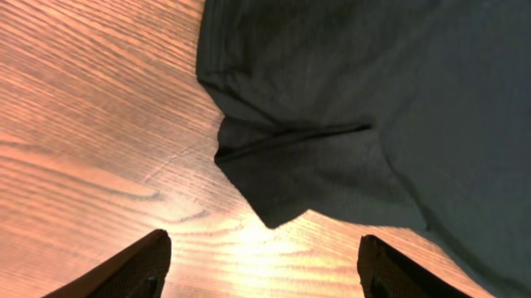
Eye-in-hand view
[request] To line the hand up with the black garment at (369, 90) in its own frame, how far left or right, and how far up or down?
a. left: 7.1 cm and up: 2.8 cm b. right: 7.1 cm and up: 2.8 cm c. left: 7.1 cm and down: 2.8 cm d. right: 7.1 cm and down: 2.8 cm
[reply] b. right: 7.1 cm and up: 2.8 cm
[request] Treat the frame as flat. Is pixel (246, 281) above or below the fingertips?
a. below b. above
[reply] a. below
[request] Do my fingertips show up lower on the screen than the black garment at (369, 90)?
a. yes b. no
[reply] a. yes
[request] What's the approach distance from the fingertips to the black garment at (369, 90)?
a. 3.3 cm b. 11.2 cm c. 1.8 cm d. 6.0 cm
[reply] b. 11.2 cm
